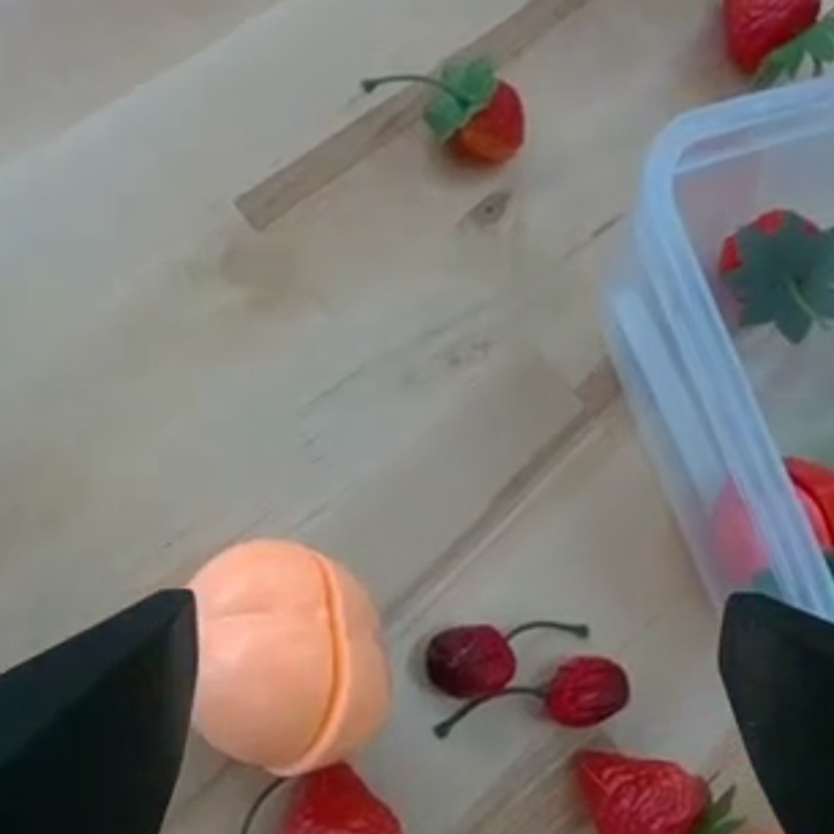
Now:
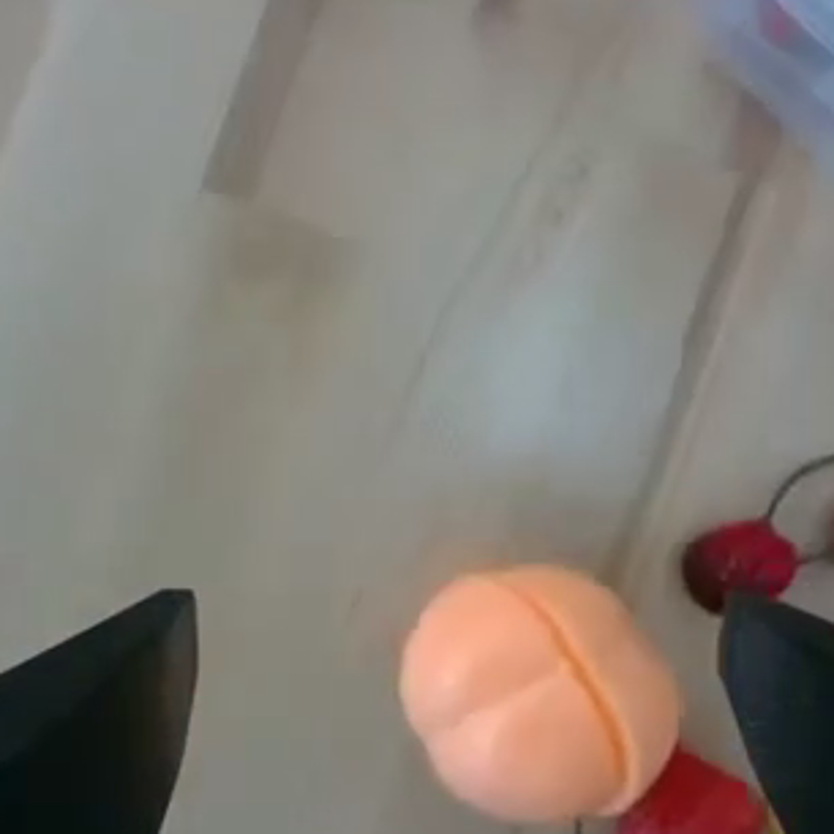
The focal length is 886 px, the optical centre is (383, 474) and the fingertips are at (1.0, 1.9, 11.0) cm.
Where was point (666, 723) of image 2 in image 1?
[372, 712]
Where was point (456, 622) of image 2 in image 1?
[256, 558]
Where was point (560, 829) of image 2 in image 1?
[238, 806]
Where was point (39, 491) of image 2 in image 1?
out of view
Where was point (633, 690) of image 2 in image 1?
[362, 668]
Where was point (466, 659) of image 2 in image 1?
[253, 579]
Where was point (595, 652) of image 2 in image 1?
[349, 620]
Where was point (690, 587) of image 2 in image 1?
[428, 666]
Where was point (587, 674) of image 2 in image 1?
[337, 629]
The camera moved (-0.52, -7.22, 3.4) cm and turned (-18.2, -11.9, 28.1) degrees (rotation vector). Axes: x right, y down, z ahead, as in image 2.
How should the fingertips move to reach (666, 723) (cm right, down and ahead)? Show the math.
Same point in image 1: (372, 712)
Lens distortion: small
Corrected for the turn = (372, 712) rotated by (18.2, 11.9, -28.1) degrees = (596, 370)
Parallax in y = 370 - 723 = -353 px
Pixels from centre = 370 - 474 = -104 px
Depth = (focal length · move down - pixels from centre · move ahead) / parallax = (886 · (-7.22) - (-104) · 3.4) / (-353) = (-6396.92 - (-353.6)) / (-353) = -6043.32 / (-353) = 17.1 cm
Right of the camera = (x - centre x) · depth / focal length = (666 - 383) · 17.1 / 886 = 5.5 cm
Down from the camera = (y - centre y) · depth / focal length = (723 - 474) · 17.1 / 886 = 4.8 cm
Offset = (right, down, depth) - fingertips = (5.5, 4.8, 17.1) - (1.0, 1.9, 11.0) = (4.5, 2.9, 6.1) cm
Would closing now pinch that exact spot? no
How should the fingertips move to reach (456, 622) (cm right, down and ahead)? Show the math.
Same point in image 1: (256, 558)
Lens distortion: small
Corrected for the turn = (256, 558) rotated by (18.2, 11.9, -28.1) degrees = (421, 290)
Parallax in y = 290 - 622 = -332 px
Pixels from centre = 290 - 474 = -184 px
Depth = (focal length · move down - pixels from centre · move ahead) / parallax = (886 · (-7.22) - (-184) · 3.4) / (-332) = (-6396.92 - (-625.6)) / (-332) = -5771.32 / (-332) = 17.4 cm
Right of the camera = (x - centre x) · depth / focal length = (456 - 383) · 17.4 / 886 = 1.4 cm
Down from the camera = (y - centre y) · depth / focal length = (622 - 474) · 17.4 / 886 = 2.9 cm
Offset = (right, down, depth) - fingertips = (1.4, 2.9, 17.4) - (1.0, 1.9, 11.0) = (0.4, 1.0, 6.4) cm
Would closing now pinch that exact spot? no
